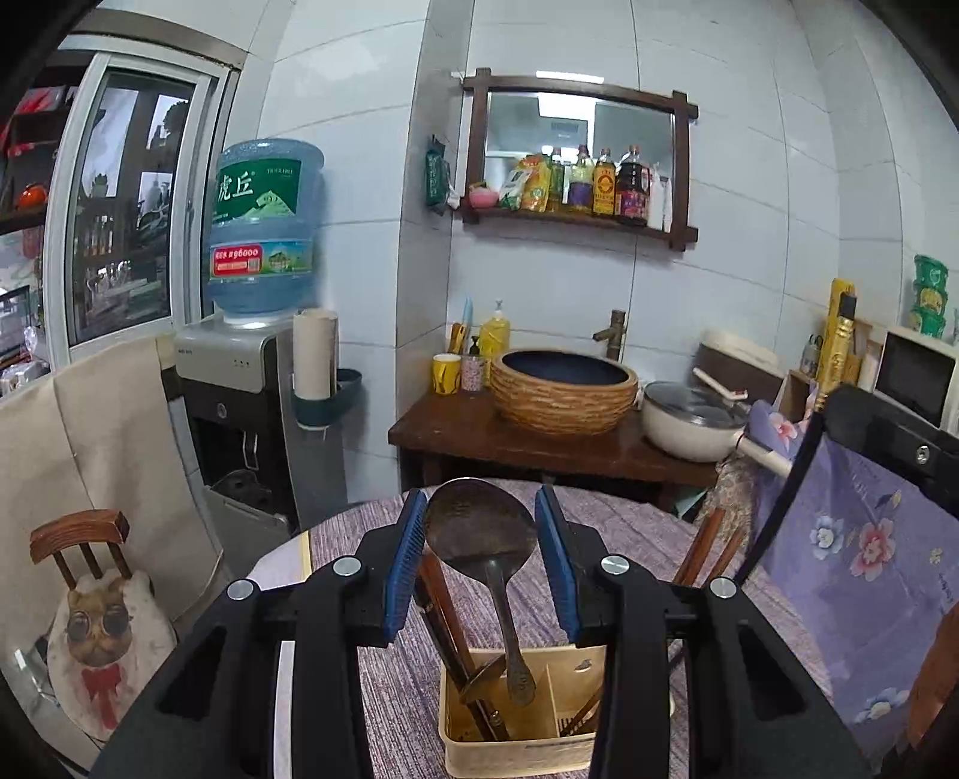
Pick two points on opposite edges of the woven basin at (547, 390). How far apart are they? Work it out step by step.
Physical size ≈ 34.6 cm
Edge pixels: (490, 387), (634, 396)
Size in the image = √((634 - 490)² + (396 - 387)²) = 144 px
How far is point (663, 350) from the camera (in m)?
1.094
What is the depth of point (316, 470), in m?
0.832
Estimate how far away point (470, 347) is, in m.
1.086
